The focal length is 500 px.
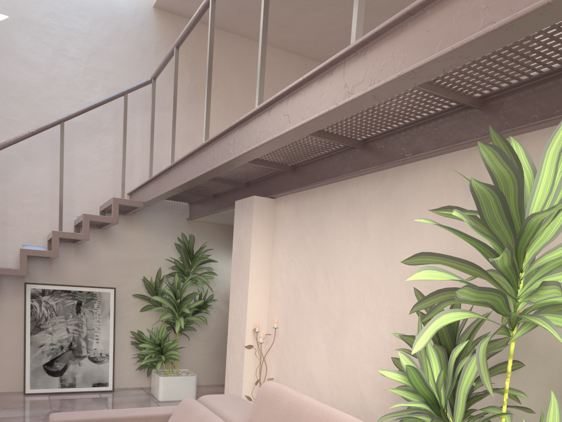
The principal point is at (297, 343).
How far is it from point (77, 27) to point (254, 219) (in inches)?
128

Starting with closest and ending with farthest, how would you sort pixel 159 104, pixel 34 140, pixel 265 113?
1. pixel 265 113
2. pixel 34 140
3. pixel 159 104

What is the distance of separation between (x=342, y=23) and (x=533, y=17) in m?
5.14

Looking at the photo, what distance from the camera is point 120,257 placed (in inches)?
223

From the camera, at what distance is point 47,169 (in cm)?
520

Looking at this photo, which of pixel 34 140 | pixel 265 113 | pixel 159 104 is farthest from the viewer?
pixel 159 104

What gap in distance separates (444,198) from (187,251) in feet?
12.6

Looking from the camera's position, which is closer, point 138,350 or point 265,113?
point 265,113

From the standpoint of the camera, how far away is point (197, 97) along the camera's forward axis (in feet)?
19.1

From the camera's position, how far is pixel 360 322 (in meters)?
2.98

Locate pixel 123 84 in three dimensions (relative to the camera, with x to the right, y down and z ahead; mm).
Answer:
(-1902, -2834, 5435)

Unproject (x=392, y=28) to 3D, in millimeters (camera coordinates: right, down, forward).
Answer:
(313, -1041, 1644)

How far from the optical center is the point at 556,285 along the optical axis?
110 centimetres

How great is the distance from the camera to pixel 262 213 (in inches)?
156

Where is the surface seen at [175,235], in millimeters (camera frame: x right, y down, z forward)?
(-1460, -1293, 5929)

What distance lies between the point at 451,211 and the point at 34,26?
18.3ft

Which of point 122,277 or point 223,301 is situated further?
point 223,301

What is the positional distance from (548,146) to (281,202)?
2794 millimetres

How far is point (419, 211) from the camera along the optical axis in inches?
100

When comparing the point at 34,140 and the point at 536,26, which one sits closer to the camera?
the point at 536,26

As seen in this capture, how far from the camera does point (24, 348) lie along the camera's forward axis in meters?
5.18

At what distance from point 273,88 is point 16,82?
288 cm

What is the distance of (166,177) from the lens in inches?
165
